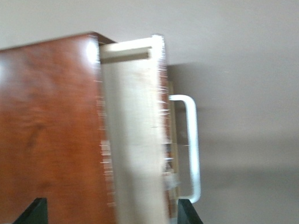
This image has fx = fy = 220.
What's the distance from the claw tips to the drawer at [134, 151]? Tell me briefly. Measured from the fingertips, the drawer at [134, 151] is 19.0cm away.
